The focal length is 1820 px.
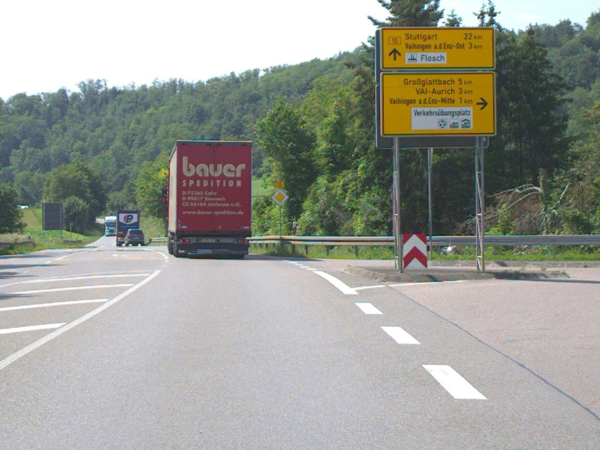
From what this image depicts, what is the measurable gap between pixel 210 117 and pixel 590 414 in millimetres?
47298

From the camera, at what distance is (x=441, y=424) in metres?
12.4

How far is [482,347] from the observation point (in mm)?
19530

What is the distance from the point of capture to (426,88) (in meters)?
42.8

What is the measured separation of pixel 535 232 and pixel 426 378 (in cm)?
4519

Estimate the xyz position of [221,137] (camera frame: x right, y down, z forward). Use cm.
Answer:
(-258, -286, 6022)

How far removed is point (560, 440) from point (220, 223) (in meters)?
48.5

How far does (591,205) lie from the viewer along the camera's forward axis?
73444mm

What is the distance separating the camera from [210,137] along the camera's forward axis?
6022 cm

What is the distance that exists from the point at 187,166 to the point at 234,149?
1662mm

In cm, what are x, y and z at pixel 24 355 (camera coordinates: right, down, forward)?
(-268, 126, 1761)

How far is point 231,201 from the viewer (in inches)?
2375

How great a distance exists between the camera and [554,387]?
15248 millimetres

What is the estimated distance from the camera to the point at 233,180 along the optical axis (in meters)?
60.3

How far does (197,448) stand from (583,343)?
10.4 meters

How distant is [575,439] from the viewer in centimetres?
1177

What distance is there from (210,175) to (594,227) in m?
14.5

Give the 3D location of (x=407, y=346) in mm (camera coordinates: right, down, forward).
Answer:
(1153, 1303, 19624)
